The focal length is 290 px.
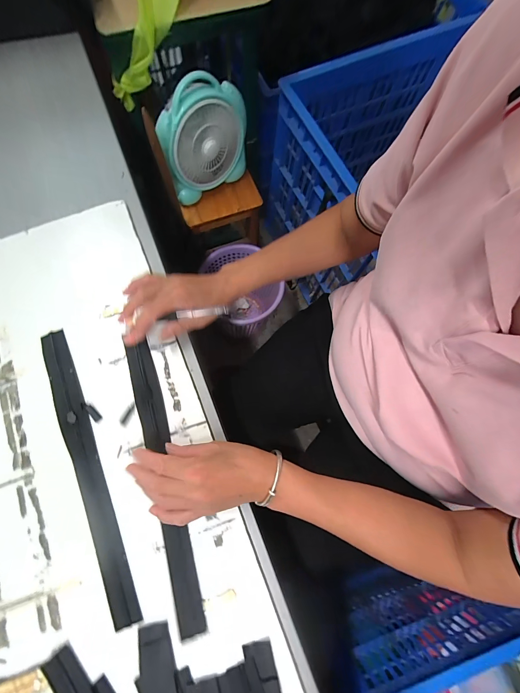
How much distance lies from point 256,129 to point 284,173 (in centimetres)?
14.6

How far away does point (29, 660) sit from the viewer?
0.872 feet

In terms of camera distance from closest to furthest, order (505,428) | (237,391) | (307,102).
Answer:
1. (505,428)
2. (237,391)
3. (307,102)

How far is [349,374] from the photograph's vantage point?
40.9cm

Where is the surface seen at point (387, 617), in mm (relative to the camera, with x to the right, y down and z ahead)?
(244, 535, 584)

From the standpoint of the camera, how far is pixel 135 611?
0.953ft

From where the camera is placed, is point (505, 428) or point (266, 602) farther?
point (266, 602)

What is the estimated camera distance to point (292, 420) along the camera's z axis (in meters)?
0.53

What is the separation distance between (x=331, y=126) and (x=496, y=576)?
109.9 cm

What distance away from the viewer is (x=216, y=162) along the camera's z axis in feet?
2.50

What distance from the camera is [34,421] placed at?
1.096ft

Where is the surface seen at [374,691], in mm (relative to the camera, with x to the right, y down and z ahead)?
(164, 510, 431)

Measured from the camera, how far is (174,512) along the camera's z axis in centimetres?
29.7

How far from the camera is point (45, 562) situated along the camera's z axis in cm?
29.4

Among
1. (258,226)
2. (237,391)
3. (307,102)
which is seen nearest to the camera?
(237,391)

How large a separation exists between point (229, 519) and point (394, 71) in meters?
1.19

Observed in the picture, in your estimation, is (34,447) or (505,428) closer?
(505,428)

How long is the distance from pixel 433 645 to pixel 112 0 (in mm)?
1309

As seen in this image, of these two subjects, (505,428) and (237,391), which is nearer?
(505,428)

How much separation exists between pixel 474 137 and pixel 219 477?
0.33 metres

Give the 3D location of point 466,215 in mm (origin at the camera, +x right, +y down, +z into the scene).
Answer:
(145, -93, 232)

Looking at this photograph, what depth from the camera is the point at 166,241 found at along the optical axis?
1010mm

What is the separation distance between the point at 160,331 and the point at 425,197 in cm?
29.4
